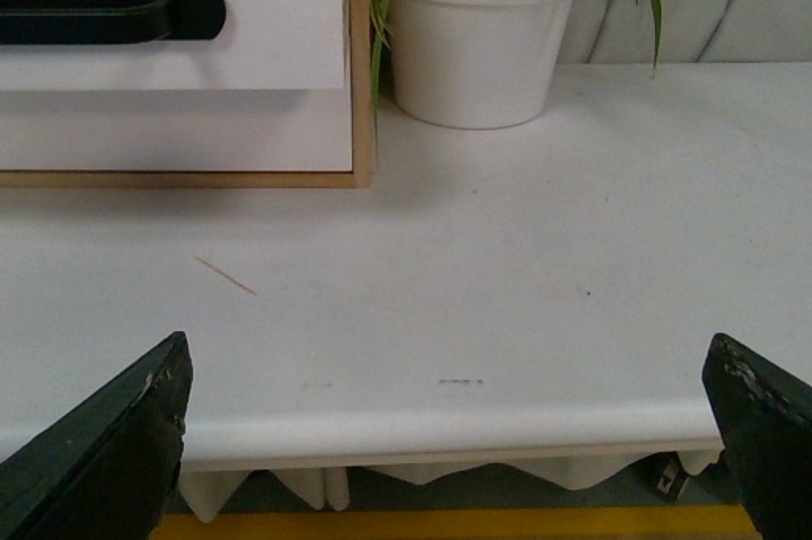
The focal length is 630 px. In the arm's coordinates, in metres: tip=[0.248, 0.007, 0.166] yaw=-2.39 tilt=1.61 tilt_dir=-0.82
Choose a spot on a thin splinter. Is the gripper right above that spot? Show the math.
Thin splinter: at (226, 277)
Spot straight below the gripper: below the picture
Error right in the picture: about -0.101 m
Error up in the picture: about 0.224 m
Picture right, in the arm's axes = (cos(yaw), sin(yaw)) = (cos(-2.39), sin(-2.39)) = (-0.731, -0.683)
Picture up, in the arm's axes = (-sin(yaw), cos(yaw)) = (0.683, -0.731)
Move = error right * picture right + error up * picture up = -0.101 * (-0.731, -0.683) + 0.224 * (0.683, -0.731) = (0.227, -0.095) m
Target = tip + move = (0.248, 0.007) + (0.227, -0.095) = (0.475, -0.088) m
Length of the move = sqrt(0.227^2 + (-0.095)^2) = 0.246 m
Lined up (within 0.02 m)? 0.246 >= 0.02, so no
